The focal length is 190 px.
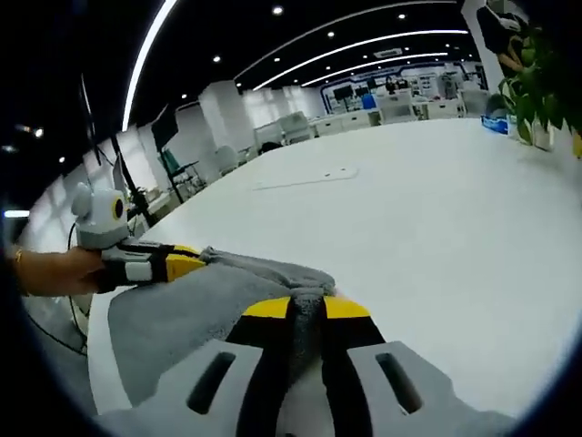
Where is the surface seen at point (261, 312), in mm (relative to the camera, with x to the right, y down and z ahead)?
(-20, 50, 87)

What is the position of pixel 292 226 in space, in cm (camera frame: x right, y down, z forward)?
(-1.1, 1.7, 25.2)

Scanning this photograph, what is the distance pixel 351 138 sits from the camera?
0.65 meters

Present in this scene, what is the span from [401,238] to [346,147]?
1.470ft

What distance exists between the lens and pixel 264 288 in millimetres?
138

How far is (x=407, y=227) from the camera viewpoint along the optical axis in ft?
0.55

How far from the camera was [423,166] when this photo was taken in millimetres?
269

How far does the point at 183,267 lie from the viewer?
183mm

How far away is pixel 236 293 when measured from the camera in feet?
0.46

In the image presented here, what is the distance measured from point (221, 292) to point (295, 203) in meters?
0.20

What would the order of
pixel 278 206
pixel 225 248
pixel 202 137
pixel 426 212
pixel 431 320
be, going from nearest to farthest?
pixel 431 320 < pixel 426 212 < pixel 225 248 < pixel 278 206 < pixel 202 137

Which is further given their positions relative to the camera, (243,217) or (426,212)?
(243,217)

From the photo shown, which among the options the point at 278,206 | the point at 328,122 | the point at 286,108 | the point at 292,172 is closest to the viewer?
the point at 278,206

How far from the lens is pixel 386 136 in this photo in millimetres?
541

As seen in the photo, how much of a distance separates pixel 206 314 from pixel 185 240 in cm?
28.8

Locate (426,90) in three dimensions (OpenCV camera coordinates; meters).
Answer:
(3.919, -3.841, 4.171)

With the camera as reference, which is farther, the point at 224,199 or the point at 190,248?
the point at 224,199

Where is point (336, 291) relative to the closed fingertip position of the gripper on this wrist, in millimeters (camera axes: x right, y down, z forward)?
(17, 5, 11)

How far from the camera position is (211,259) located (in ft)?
0.66

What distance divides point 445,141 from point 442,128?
17.3 cm

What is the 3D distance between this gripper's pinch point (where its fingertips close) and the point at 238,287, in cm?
6.4

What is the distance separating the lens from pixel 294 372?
0.09 meters

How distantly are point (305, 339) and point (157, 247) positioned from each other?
229 millimetres

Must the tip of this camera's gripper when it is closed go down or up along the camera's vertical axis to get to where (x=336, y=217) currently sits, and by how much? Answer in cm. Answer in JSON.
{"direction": "up", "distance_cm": 5.1}

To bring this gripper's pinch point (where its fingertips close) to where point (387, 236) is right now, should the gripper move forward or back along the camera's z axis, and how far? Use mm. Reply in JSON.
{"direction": "forward", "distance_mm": 42}

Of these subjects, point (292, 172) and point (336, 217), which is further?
point (292, 172)

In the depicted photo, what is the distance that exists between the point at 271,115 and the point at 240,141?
6.799ft
